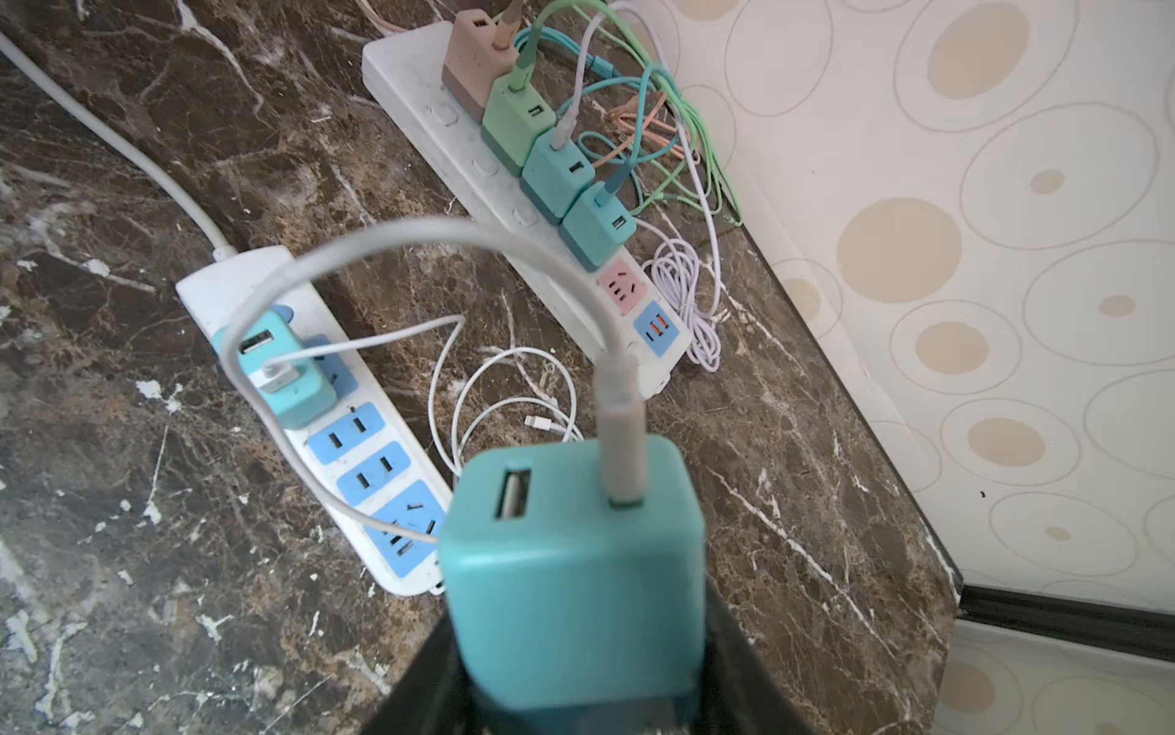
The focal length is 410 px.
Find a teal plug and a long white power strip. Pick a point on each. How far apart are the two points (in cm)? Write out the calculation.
Teal plug: at (557, 172), depth: about 26.8 cm
Long white power strip: at (401, 59), depth: about 28.0 cm
Difference across the image: about 13.2 cm
Depth difference = 28.0 - 26.8 = 1.2 cm
Total distance = sqrt(difference across the image^2 + depth difference^2) = sqrt(13.2^2 + 1.2^2) = 13.3 cm
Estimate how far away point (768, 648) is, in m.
0.339
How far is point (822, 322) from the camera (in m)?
0.503
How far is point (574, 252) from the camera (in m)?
0.305
